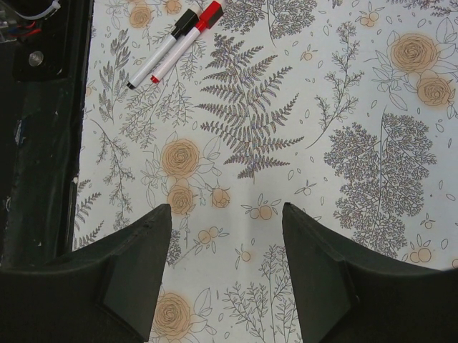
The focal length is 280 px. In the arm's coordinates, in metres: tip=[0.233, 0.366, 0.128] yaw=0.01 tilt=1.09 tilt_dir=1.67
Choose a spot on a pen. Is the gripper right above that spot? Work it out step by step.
Pen: pixel (212, 13)
Going straight down, the gripper lands at: (248, 220)
Error right in the picture: about -0.032 m
Error up in the picture: about 0.206 m
Picture right, in the arm's axes = (cos(yaw), sin(yaw)) = (cos(0.01), sin(0.01)) = (1.000, 0.010)
Picture up, in the arm's axes = (-sin(yaw), cos(yaw)) = (-0.010, 1.000)
Move = error right * picture right + error up * picture up = -0.032 * (1.000, 0.010) + 0.206 * (-0.010, 1.000) = (-0.034, 0.206) m
Target = tip + move = (0.233, 0.366) + (-0.034, 0.206) = (0.199, 0.572) m
Length of the move = sqrt((-0.034)^2 + 0.206^2) = 0.209 m
Lined up (within 0.02 m)? 0.209 >= 0.02, so no
